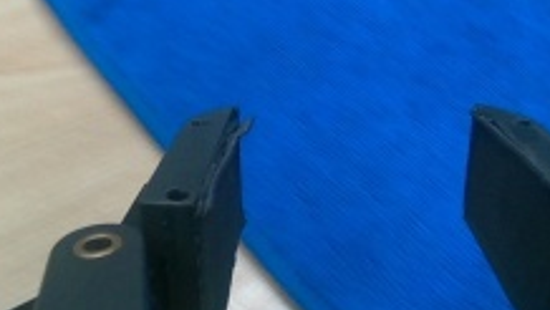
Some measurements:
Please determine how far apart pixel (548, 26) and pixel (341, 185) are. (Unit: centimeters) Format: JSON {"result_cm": 12.4}
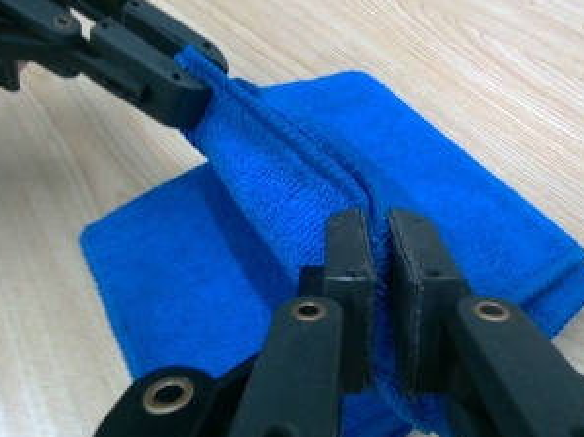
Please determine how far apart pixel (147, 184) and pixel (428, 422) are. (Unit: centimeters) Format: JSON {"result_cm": 18.8}
